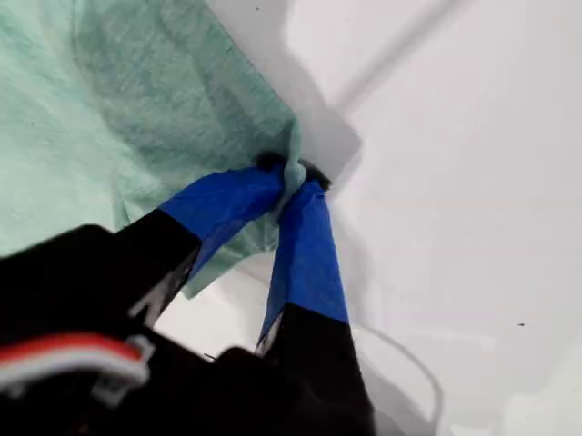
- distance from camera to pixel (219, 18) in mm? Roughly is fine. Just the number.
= 136
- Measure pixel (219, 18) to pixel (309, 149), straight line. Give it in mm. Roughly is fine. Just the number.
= 49
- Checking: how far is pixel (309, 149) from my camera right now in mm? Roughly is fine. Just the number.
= 153
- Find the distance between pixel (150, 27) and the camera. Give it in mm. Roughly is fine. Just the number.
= 137
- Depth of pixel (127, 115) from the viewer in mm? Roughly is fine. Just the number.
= 151
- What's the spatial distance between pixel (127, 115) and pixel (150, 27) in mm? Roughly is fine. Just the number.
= 30
